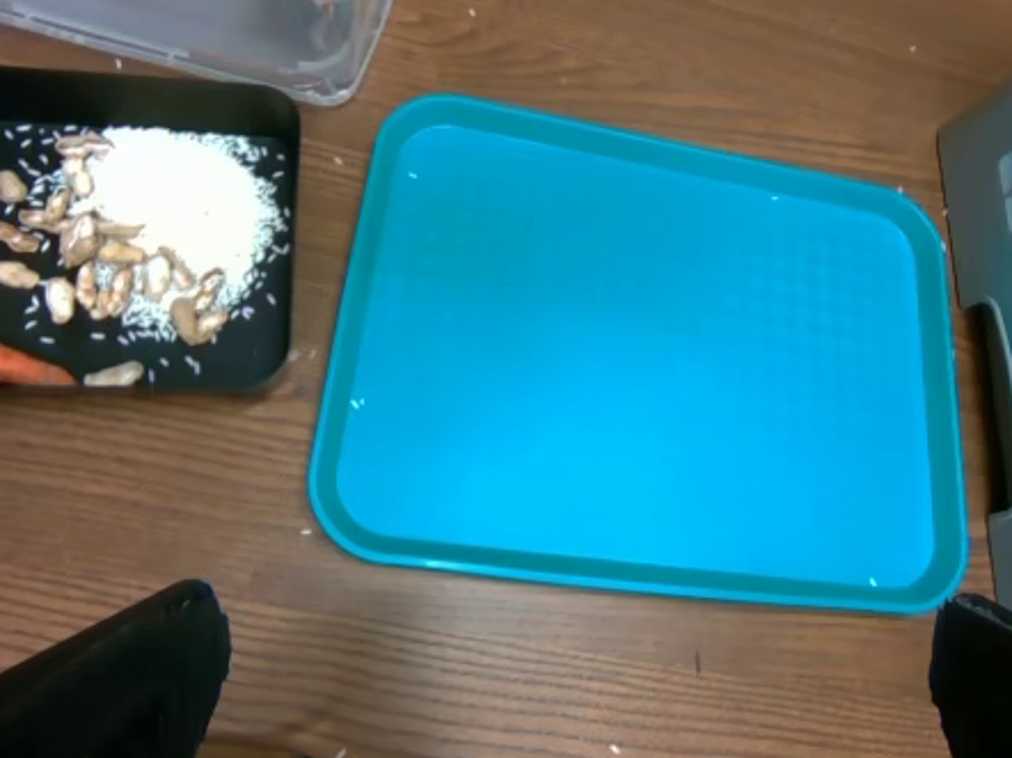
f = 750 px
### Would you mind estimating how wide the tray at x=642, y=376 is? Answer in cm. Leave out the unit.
41.3

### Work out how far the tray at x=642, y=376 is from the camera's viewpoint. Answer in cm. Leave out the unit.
48.0

